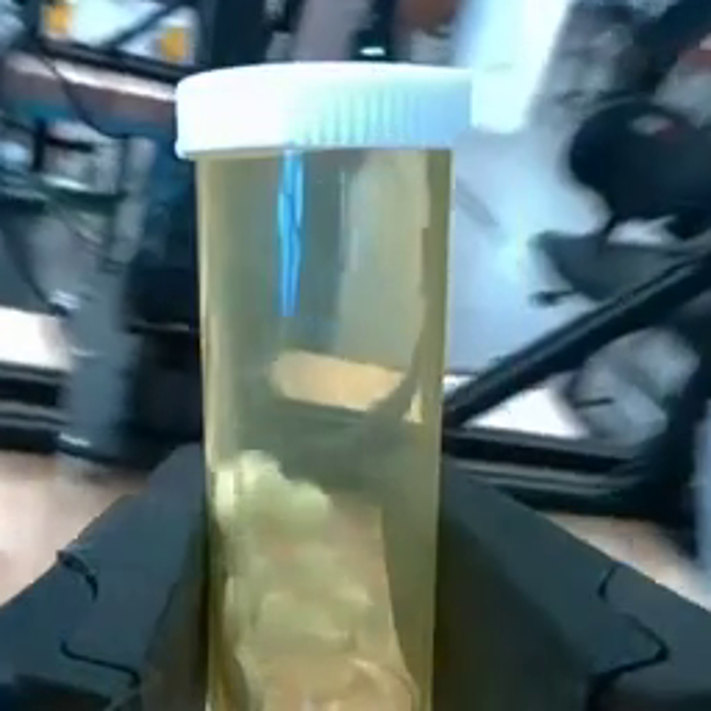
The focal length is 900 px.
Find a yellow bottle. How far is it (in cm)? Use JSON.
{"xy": [323, 156], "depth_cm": 8.0}
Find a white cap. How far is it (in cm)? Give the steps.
Pixel: (273, 106)
Edge pixels: (177, 113), (471, 100)
Size in pixels = √((471 − 177)² + (113 − 100)²) = 294 px
Physical size ≈ 2.7 cm
Depth = focal length × physical size / size in pixels = 900 × 2.7 / 294 = 8.3 cm
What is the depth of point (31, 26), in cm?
155.4
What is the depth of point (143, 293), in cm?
53.5
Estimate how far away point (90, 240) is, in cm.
265.2
